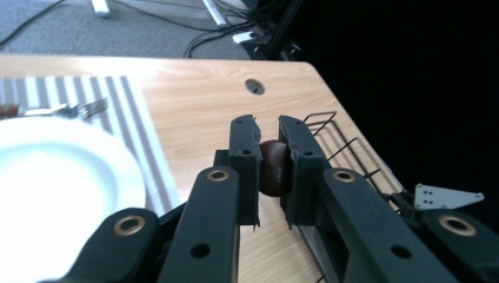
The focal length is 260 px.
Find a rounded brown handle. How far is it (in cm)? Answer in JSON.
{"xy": [273, 165], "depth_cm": 9.6}
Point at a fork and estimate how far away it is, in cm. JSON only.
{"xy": [72, 109], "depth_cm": 36.8}
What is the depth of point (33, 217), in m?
0.276
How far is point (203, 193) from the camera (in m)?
0.068
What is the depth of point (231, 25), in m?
1.935
